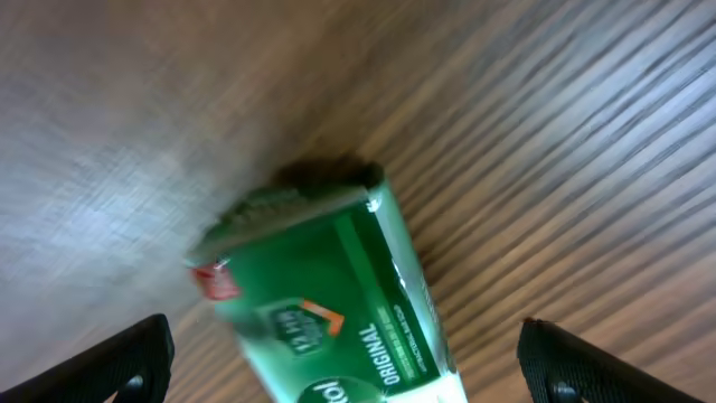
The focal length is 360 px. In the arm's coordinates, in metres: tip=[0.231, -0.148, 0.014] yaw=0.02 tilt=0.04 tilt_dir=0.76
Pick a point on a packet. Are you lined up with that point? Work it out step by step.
Packet: pixel (326, 302)
Spot straight below the gripper: (353, 331)
Error right in the picture ≈ -0.007 m
Error up in the picture ≈ 0.009 m
Picture right, in the arm's axes = (cos(yaw), sin(yaw)) = (cos(0.02), sin(0.02)) = (1.000, 0.020)
Picture up, in the arm's axes = (-sin(yaw), cos(yaw)) = (-0.020, 1.000)
Move = error right × picture right + error up × picture up = -0.007 × (1.000, 0.020) + 0.009 × (-0.020, 1.000) = (-0.007, 0.009) m
Goal = tip + move = (0.231, -0.148) + (-0.007, 0.009) = (0.224, -0.139) m
Distance to move = √((-0.007)² + 0.009²) = 0.011 m
Lined up (within 0.02 m)? 0.011 < 0.02, so yes
